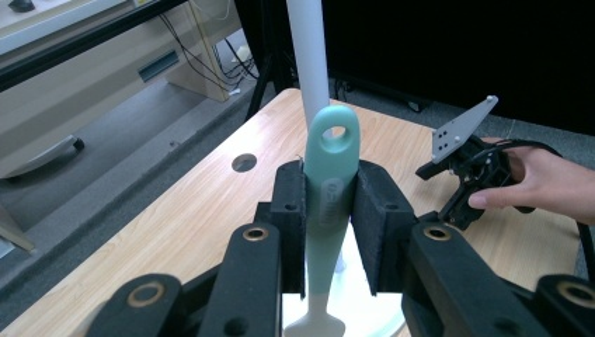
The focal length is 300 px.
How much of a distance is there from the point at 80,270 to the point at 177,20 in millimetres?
1323

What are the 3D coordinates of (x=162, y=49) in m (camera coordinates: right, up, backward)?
(-0.648, 0.571, -1.460)

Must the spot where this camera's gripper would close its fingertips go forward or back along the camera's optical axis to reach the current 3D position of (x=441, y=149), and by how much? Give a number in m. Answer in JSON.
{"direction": "forward", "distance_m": 0.265}

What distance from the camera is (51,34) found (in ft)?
3.598

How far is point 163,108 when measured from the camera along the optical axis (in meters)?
1.924

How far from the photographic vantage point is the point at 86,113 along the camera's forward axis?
1300mm

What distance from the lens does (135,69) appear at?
1.396 m

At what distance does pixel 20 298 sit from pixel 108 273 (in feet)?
3.568

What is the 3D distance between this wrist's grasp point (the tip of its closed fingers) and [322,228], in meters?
0.018

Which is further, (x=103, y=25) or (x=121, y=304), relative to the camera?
(x=103, y=25)

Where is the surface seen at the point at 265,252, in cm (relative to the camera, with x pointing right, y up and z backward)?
(-0.6, -1.8, -6.3)

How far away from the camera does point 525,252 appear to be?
15.75 inches

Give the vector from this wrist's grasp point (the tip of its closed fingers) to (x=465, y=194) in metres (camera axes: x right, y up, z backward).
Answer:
(0.202, -0.027, -0.268)

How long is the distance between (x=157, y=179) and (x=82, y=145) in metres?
0.625

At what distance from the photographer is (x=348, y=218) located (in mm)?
119

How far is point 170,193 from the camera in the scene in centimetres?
57.5

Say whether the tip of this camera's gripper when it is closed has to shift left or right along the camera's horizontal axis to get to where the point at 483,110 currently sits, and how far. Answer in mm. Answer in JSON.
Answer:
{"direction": "right", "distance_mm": 196}

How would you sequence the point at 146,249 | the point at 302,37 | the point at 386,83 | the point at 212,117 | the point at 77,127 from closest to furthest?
1. the point at 302,37
2. the point at 146,249
3. the point at 77,127
4. the point at 386,83
5. the point at 212,117

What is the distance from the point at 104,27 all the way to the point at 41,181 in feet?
3.727

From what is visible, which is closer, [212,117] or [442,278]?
[442,278]

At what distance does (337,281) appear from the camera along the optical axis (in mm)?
402

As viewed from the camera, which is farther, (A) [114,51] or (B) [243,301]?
(A) [114,51]

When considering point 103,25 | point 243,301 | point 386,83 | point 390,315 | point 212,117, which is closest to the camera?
point 243,301

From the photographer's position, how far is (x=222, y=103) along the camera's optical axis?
6.143 ft

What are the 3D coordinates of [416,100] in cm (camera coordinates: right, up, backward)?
(59.8, 33.7, -151.1)

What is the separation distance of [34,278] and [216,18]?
144.2 centimetres

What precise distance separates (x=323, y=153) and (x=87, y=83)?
4.935 ft
